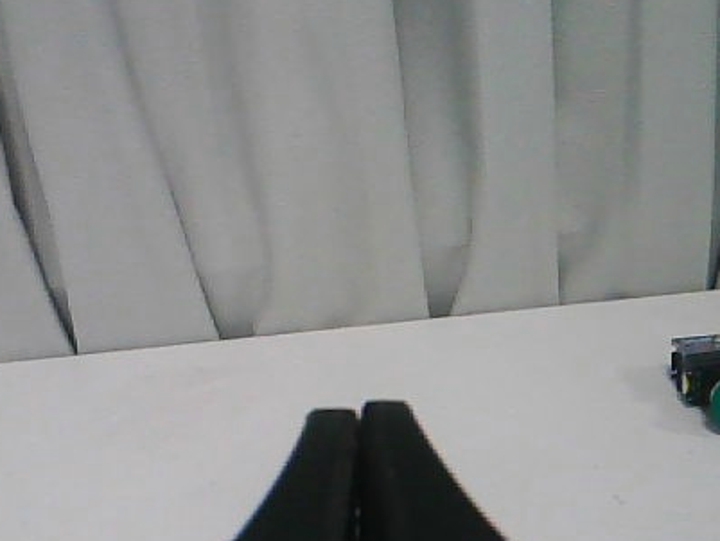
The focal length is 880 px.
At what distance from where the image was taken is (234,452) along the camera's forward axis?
0.548 meters

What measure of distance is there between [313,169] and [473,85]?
0.420ft

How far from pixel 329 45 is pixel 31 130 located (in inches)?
8.39

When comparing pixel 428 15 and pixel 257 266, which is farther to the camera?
pixel 257 266

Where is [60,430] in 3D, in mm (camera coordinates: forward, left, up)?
(598, 201, -107)

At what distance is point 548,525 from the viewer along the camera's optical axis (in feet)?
1.485

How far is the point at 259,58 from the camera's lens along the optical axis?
0.601m

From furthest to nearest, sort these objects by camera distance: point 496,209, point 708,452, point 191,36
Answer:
point 496,209 → point 191,36 → point 708,452

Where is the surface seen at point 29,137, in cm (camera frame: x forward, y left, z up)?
(61.8, 22.9, 9.2)

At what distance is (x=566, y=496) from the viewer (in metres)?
0.473

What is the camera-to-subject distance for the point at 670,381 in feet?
1.878

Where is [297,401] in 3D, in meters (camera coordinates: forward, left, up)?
(0.598, 0.043, -0.089)

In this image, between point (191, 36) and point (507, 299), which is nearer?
point (191, 36)

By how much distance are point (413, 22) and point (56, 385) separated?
0.371 meters

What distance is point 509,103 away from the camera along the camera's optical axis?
612 mm

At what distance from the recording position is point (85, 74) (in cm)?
60.0

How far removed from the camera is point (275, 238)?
2.160 ft

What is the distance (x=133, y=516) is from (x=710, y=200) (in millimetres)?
465

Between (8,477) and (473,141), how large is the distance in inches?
14.90

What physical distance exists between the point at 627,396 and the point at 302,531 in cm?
51.0

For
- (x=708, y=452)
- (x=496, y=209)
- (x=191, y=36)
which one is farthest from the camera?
(x=496, y=209)

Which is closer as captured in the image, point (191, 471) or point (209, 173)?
point (191, 471)

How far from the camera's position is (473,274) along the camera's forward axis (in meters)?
0.678
